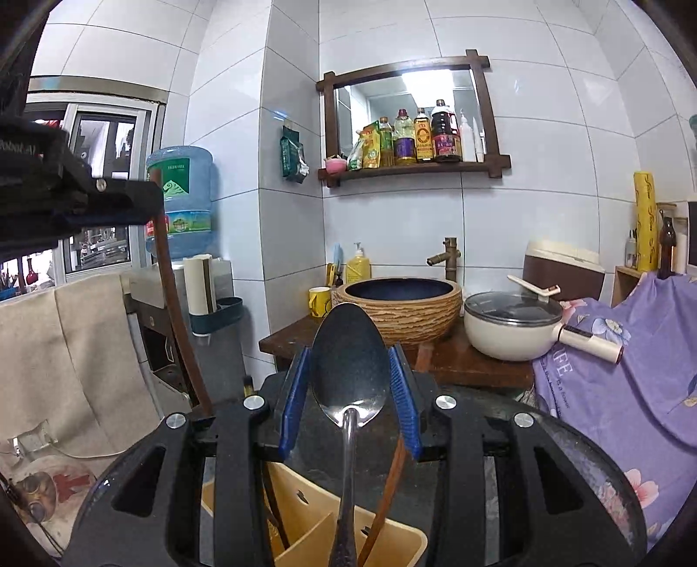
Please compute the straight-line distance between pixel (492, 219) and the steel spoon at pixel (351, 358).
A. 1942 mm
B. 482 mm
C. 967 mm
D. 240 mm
C
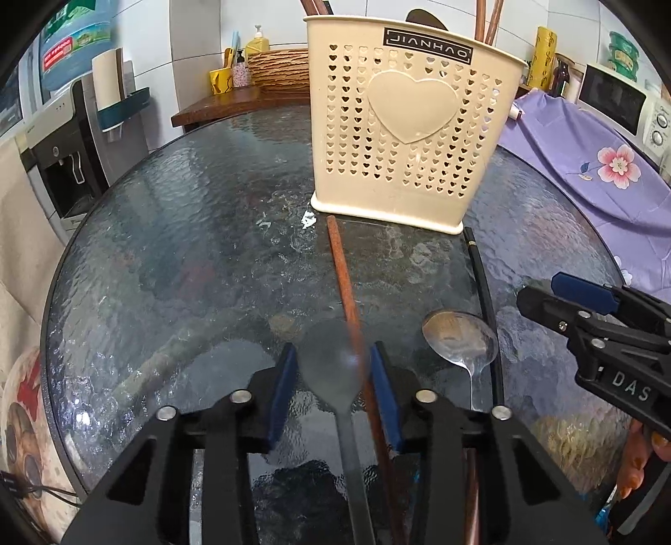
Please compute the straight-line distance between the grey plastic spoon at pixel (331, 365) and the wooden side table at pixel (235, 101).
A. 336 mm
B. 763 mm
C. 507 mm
B
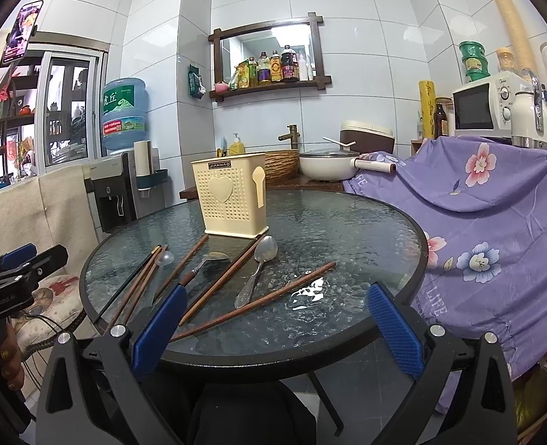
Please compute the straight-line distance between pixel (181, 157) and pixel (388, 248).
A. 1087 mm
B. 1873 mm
A
